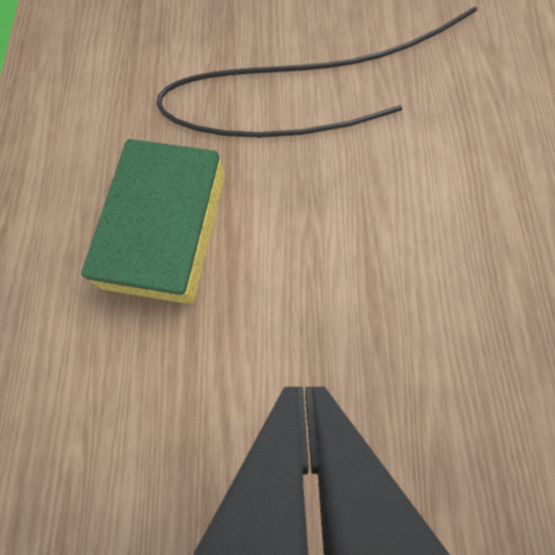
The side-to-side move that centers the gripper on the sponge at [156, 221] is 75 millimetres left.
The point at [322, 239] is positioned to the gripper's right.
In the gripper's forward direction, the gap from the tips to the sponge at [156, 221] measures 107 millimetres.
To center on the point at [201, 381], the arm must translate left.
The straight-line distance between the gripper tips and the point at [59, 194] is 210 millimetres.
